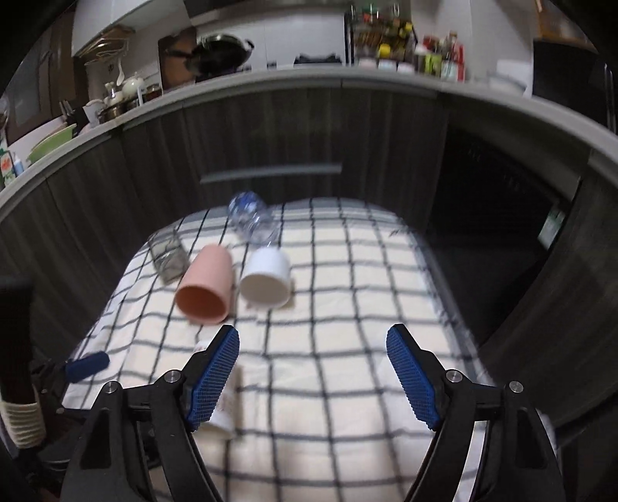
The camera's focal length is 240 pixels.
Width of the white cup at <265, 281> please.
6.1 centimeters

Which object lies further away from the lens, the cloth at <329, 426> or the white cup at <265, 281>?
the white cup

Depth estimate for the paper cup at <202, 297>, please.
30.6 centimeters

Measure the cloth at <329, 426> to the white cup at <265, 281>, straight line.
18.1 centimeters

